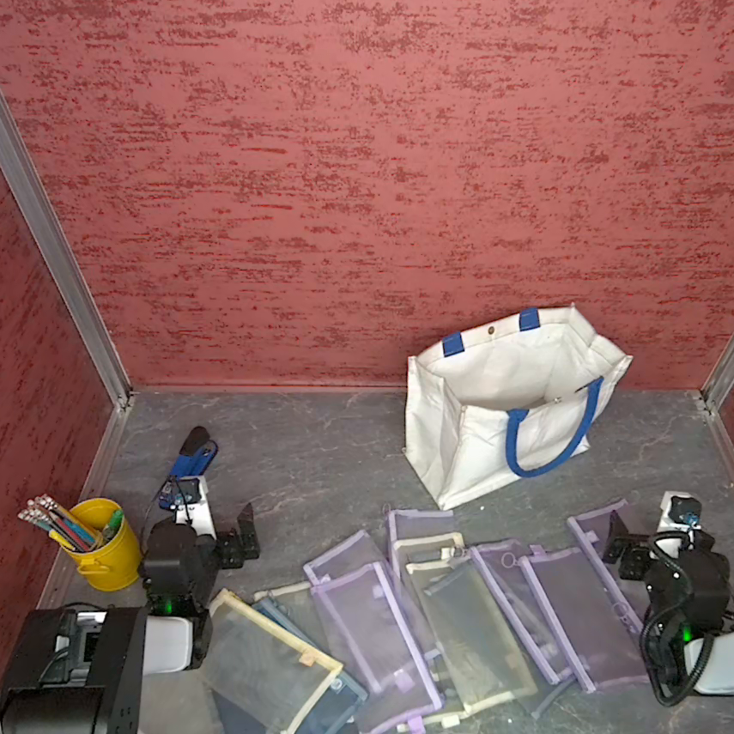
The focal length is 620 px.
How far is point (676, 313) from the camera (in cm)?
112.4
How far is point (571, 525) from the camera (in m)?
1.031
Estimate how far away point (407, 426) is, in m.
1.065
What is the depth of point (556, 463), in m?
1.036
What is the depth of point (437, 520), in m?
1.040
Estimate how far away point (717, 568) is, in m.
0.726
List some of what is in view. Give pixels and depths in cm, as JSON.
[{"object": "beige mesh pouch", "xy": [483, 663], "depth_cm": 85.0}, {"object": "white canvas tote bag", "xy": [522, 393], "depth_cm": 114.4}, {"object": "small purple pouch", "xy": [591, 529], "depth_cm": 102.2}, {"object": "beige trim mesh pouch", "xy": [273, 676], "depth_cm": 88.4}]
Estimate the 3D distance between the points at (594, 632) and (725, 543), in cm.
29.5
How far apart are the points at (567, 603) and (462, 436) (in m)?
0.302
